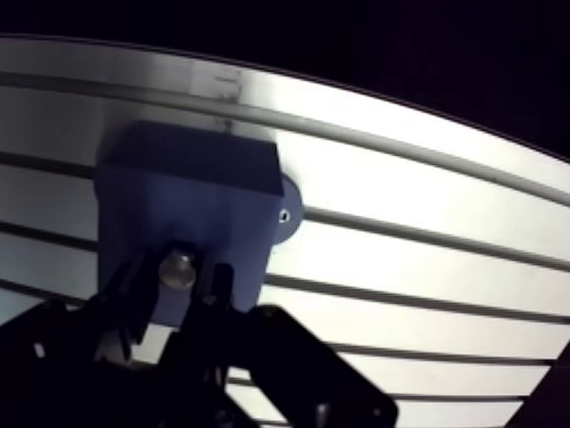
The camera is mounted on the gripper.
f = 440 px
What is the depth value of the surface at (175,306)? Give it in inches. Estimated at 7.5 inches.
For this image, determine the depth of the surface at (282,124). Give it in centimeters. Its depth is about 23.3 centimeters.
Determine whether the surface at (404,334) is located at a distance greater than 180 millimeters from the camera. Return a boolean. true
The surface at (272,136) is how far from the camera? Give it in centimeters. The depth is 23.1 centimeters.
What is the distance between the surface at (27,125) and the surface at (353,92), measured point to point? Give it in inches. About 7.3 inches, straight-line.
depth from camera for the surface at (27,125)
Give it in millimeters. Approximately 216 millimeters.
